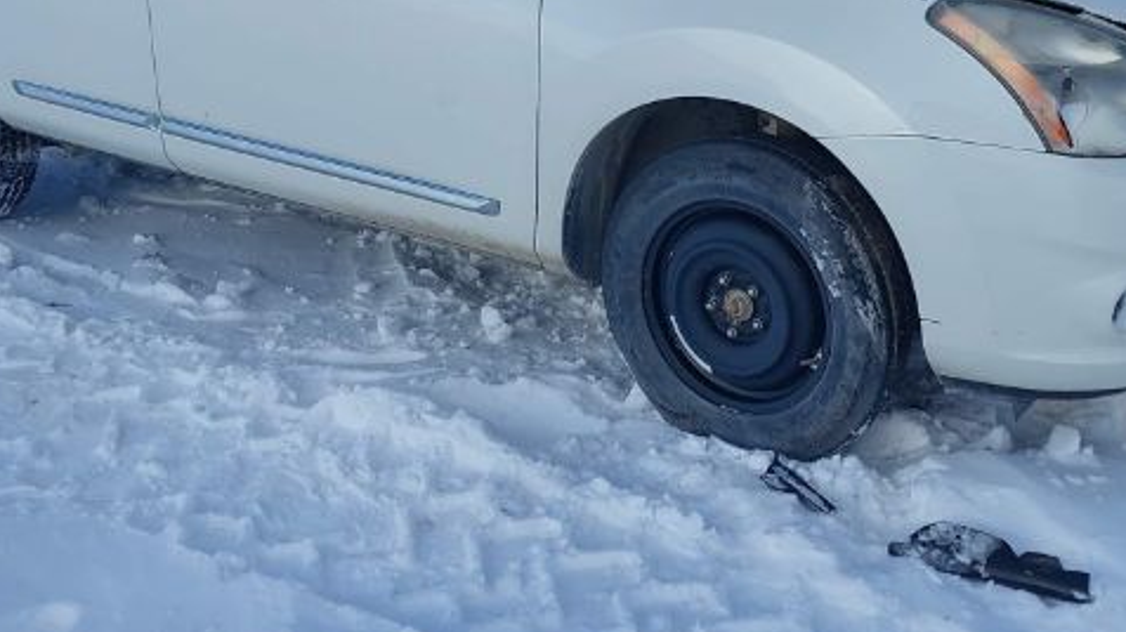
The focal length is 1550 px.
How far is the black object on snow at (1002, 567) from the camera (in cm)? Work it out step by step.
Endpoints: (893, 541), (1092, 599)
Actual span ≈ 40.9 cm
Apparent span = √((1092 − 893)² + (599 − 541)²) = 207 px
Depth = focal length × actual span ÷ apparent span = 1550 × 40.9 ÷ 207 = 306.3 cm
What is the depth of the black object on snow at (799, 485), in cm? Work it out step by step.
Endpoints: (766, 466), (836, 511)
Actual span ≈ 18.0 cm
Apparent span = √((836 − 766)² + (511 − 466)²) = 83 px
Depth = focal length × actual span ÷ apparent span = 1550 × 18.0 ÷ 83 = 336.1 cm
